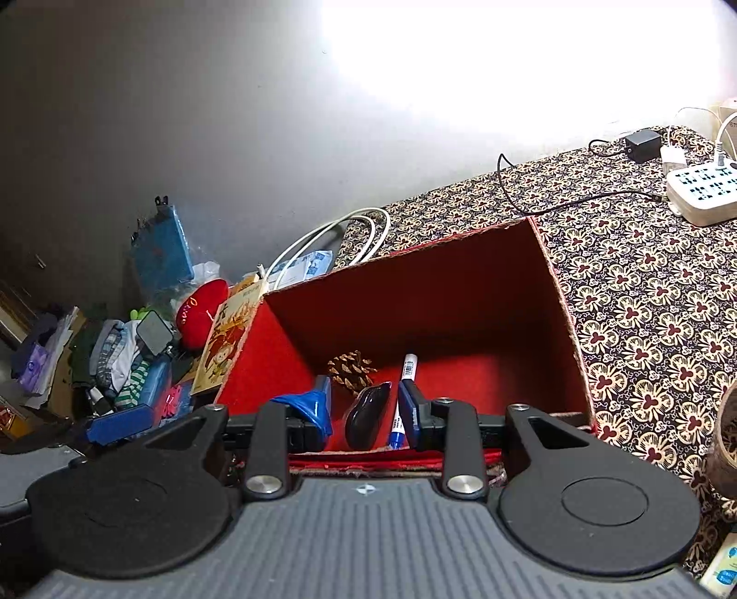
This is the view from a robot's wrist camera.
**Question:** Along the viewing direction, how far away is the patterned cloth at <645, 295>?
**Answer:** 269mm

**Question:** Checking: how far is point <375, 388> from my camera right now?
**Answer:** 330mm

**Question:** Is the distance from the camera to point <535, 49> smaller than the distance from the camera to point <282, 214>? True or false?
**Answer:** True

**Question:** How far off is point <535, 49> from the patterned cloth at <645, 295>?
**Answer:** 422mm

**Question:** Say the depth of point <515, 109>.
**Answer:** 478mm

